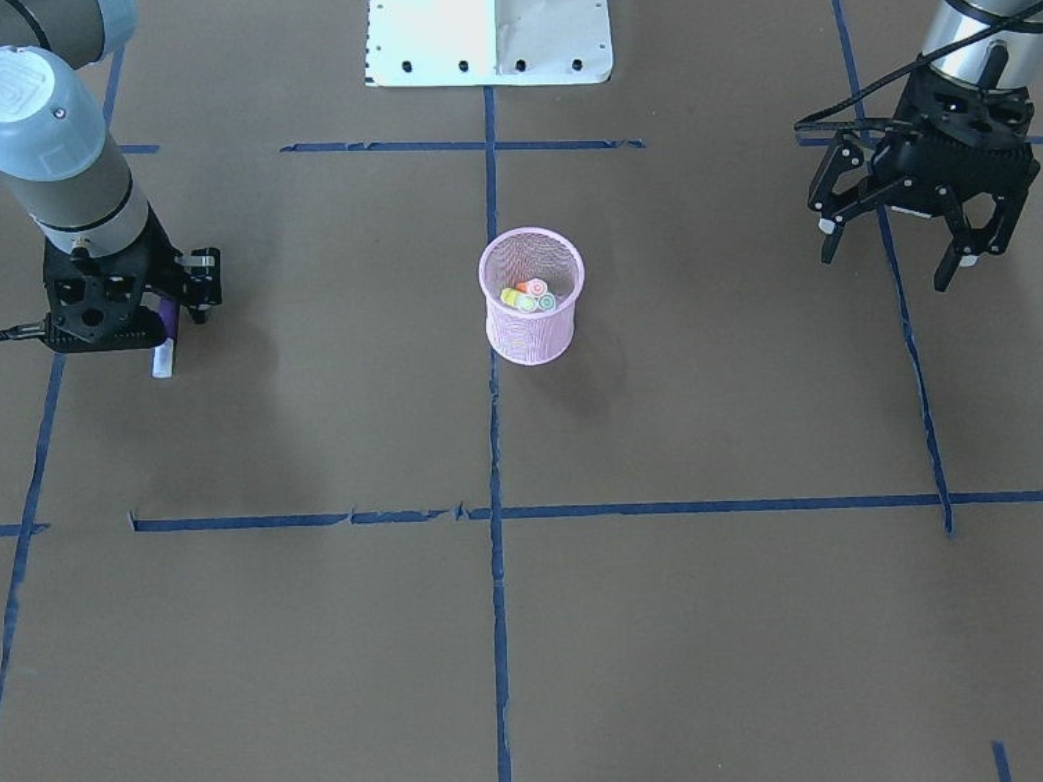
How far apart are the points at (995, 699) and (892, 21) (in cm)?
74.7
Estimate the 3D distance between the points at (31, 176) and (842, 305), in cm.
69.5
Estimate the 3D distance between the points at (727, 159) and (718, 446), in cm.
32.6
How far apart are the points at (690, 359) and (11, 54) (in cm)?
58.6
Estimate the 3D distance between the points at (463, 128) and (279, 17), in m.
0.253
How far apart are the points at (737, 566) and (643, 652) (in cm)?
11.0
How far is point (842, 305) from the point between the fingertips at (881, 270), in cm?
16.9
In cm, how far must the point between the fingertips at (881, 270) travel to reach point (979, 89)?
17.9
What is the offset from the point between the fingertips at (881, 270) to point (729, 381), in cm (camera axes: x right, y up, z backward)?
-10.0, -8.6, -12.8
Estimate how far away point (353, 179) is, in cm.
97.0
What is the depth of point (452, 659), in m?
0.783
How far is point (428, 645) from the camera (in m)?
0.784
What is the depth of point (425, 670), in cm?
78.0
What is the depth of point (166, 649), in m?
0.778
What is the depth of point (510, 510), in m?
0.836
